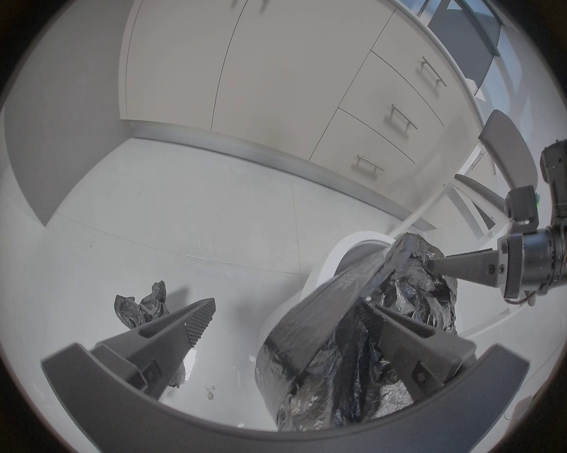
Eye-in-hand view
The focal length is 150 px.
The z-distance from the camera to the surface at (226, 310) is 26.7 centimetres.
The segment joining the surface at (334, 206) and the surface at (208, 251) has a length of 52.6 centimetres.
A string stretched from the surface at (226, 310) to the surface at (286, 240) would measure 23.9 centimetres.
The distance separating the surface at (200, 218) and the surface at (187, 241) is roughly 7.3 centimetres.
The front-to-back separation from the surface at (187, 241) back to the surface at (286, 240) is 11.3 centimetres.
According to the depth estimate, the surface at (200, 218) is 36.6 centimetres from the camera.
